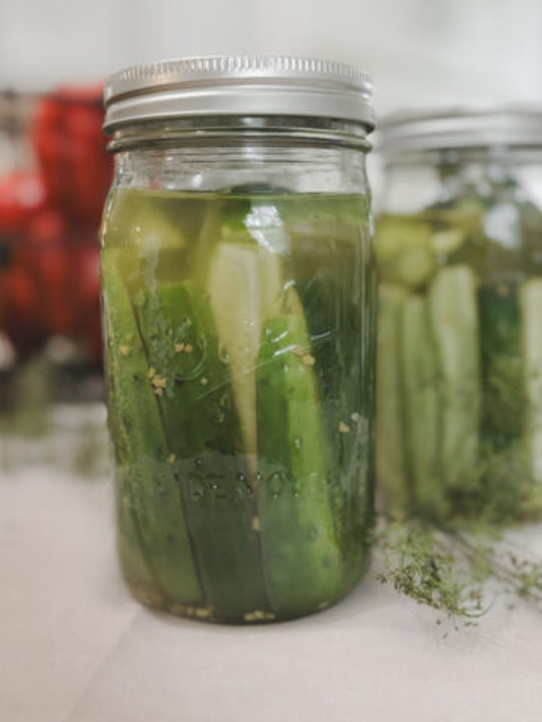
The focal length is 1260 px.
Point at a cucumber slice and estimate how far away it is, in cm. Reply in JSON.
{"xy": [142, 452], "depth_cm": 41.6}
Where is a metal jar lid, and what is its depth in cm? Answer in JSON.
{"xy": [240, 91], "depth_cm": 38.3}
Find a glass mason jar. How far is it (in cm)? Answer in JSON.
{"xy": [241, 334], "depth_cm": 39.6}
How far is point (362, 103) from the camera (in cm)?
40.5
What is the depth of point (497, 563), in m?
0.453
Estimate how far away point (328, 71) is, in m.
0.391
